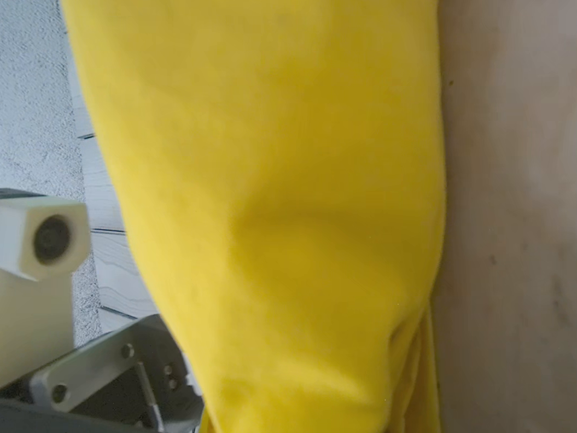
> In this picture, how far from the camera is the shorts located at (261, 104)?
The depth is 5.7 cm.
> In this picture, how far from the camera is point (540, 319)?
The depth is 5.9 cm.
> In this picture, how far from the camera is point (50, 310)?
The depth is 18.8 cm.
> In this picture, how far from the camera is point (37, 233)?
The depth is 17.0 cm.
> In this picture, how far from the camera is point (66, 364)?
The depth is 17.1 cm.
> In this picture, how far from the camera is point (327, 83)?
The depth is 5.7 cm.
